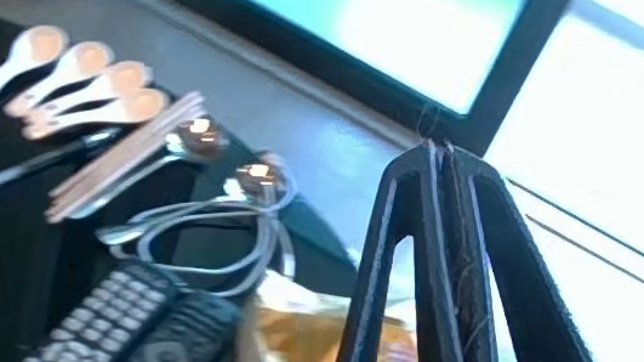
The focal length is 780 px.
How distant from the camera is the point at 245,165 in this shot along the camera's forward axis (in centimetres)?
79.1

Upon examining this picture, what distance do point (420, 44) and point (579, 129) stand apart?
1.476 ft

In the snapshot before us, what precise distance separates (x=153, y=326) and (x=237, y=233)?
14.4 cm

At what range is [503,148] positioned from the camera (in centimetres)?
190.6

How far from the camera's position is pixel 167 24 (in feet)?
6.10

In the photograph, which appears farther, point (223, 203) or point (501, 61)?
point (501, 61)

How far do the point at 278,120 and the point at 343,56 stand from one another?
0.855ft

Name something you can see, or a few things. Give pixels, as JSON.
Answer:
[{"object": "coiled cable", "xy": [209, 232]}]

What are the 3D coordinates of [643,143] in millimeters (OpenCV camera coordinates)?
(820, -93, 1935)

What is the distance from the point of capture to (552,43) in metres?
1.64

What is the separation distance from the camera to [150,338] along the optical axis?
56.9 centimetres

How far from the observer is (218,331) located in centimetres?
59.8

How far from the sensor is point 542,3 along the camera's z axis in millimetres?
1577

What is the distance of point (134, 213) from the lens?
0.69 metres

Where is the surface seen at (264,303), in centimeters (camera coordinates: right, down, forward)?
(-4.0, 8.9, 57.2)

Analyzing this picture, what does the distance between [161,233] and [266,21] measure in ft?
4.14

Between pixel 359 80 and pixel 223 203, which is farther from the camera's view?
pixel 359 80
